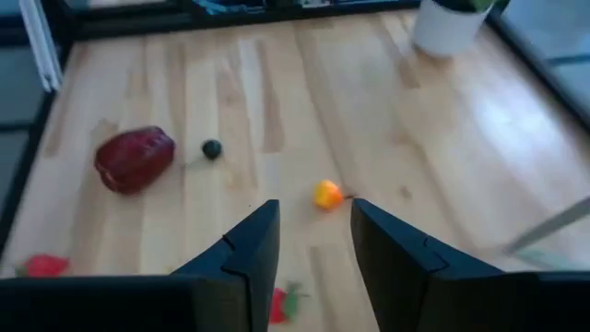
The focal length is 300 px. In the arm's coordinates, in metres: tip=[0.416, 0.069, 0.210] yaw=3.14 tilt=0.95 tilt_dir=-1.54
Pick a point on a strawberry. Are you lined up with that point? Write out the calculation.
Strawberry: at (43, 266)
Where the gripper would land, going straight down: (315, 309)
Error right in the picture ≈ -0.260 m
Error up in the picture ≈ 0.034 m
Picture right, in the arm's axes = (cos(yaw), sin(yaw)) = (cos(3.14), sin(3.14)) = (-1.000, 0.002)
Picture up, in the arm's axes = (-sin(yaw), cos(yaw)) = (-0.002, -1.000)
Move = error right * picture right + error up * picture up = -0.260 * (-1.000, 0.002) + 0.034 * (-0.002, -1.000) = (0.260, -0.035) m
Target = tip + move = (0.416, 0.069) + (0.260, -0.035) = (0.676, 0.034) m
Length of the move = sqrt(0.260^2 + (-0.035)^2) = 0.262 m
Lined up (within 0.02 m)? 0.262 >= 0.02, so no
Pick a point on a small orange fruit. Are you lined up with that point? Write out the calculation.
Small orange fruit: at (328, 197)
Where the gripper would land, going straight down: (315, 309)
Error right in the picture ≈ 0.018 m
Error up in the picture ≈ 0.108 m
Picture right, in the arm's axes = (cos(yaw), sin(yaw)) = (cos(3.14), sin(3.14)) = (-1.000, 0.002)
Picture up, in the arm's axes = (-sin(yaw), cos(yaw)) = (-0.002, -1.000)
Move = error right * picture right + error up * picture up = 0.018 * (-1.000, 0.002) + 0.108 * (-0.002, -1.000) = (-0.018, -0.108) m
Target = tip + move = (0.416, 0.069) + (-0.018, -0.108) = (0.398, -0.039) m
Length of the move = sqrt((-0.018)^2 + (-0.108)^2) = 0.109 m
Lined up (within 0.02 m)? 0.109 >= 0.02, so no
